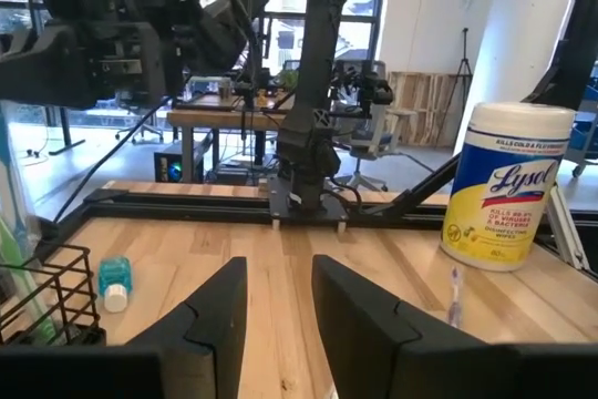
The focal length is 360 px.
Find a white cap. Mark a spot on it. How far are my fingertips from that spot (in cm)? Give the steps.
Where the fingertips would meet: pixel (283, 265), depth ≈ 11.0 cm
White cap: pixel (116, 293), depth ≈ 37.4 cm
Ahead = object depth − fingertip depth = 37.4 − 11.0 = 26.4 cm
Right of the fingertips ≈ -15.0 cm
Down from the fingertips ≈ 7.5 cm
Distance = √(ahead² + right² + down²) = √(26.4² + (-15.0)² + 7.5²) = 31.3 cm
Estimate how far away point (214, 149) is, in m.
2.92
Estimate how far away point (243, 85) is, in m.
1.75
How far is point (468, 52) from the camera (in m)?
4.50
